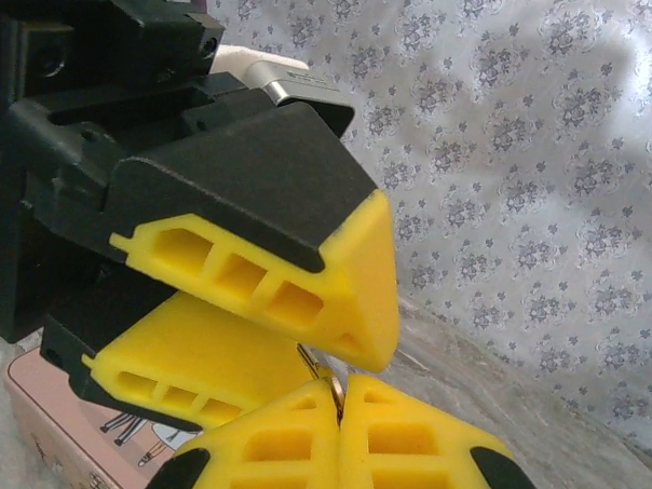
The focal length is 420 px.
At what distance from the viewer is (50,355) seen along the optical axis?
0.370ft

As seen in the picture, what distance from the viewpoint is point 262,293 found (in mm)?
84

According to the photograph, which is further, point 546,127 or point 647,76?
point 546,127

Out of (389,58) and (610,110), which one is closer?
(610,110)

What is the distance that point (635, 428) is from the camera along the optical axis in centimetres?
60.5

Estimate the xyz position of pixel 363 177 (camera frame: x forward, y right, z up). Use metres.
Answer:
(0.103, 0.009, 0.016)

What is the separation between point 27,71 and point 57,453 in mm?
345

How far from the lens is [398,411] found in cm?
7.5

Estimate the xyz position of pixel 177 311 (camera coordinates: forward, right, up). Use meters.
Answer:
(0.119, -0.042, -0.019)

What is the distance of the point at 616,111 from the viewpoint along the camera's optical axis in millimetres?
493

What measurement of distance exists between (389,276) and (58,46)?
3.17 inches

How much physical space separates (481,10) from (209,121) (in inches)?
21.79

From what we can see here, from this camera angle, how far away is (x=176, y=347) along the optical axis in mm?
110

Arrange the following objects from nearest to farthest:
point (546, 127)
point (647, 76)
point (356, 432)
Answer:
point (356, 432), point (647, 76), point (546, 127)

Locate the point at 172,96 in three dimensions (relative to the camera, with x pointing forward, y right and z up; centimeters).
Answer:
(10.2, -3.7, 3.6)

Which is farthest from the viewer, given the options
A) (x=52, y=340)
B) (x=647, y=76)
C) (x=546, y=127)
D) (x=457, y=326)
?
(x=457, y=326)

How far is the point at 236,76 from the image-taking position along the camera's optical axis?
146mm

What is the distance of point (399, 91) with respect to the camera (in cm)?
61.3

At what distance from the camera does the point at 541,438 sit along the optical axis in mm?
545

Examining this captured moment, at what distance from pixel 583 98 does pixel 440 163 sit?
0.636 feet

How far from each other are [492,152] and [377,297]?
0.550m

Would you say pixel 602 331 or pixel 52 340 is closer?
pixel 52 340

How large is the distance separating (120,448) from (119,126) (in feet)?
0.949
